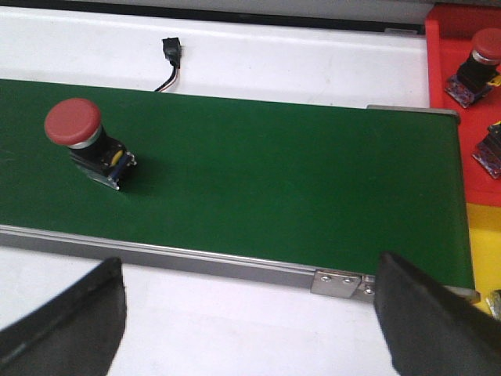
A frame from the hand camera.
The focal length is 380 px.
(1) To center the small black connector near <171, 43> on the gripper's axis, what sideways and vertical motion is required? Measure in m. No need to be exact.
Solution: 0.10 m to the left, then 0.06 m up
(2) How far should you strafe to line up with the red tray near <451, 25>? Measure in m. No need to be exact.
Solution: 0.23 m to the right
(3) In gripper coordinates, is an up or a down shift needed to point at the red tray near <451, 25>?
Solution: Up
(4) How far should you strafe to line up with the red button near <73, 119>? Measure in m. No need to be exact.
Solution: 0.12 m to the left
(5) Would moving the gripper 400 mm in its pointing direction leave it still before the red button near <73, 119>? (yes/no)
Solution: No
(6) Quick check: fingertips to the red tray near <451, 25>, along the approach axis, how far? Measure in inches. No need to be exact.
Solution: ~15 in
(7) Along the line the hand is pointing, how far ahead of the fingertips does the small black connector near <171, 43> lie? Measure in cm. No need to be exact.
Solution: ~40 cm
